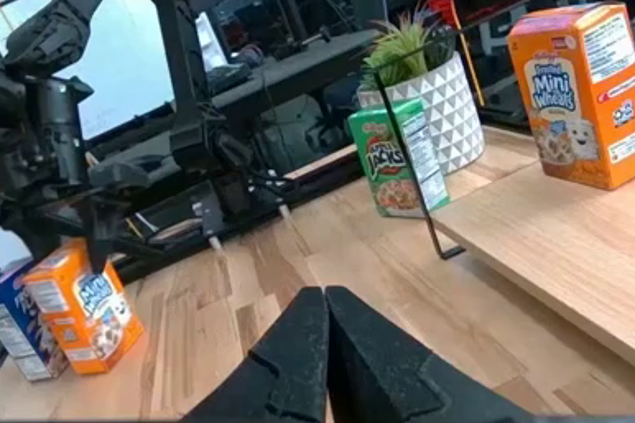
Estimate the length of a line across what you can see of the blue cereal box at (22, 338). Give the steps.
Actual size ≈ 12.8 cm
Endpoints: (0, 271), (36, 379)
Size in pixels = √((36 − 0)² + (379 − 271)²) = 114 px
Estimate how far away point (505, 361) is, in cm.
34.3
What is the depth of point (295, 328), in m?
0.08
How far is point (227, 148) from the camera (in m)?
0.73
